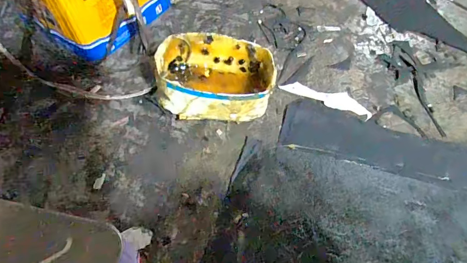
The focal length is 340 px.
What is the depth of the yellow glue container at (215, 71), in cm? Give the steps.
Opposite edges: (155, 76), (276, 76)
Physical size ~ 21.6 cm
Size in the image = 276 - 155 = 121 px
Depth = focal length * physical size / size in the image = 340 * 21.6 / 121 = 60.7 cm
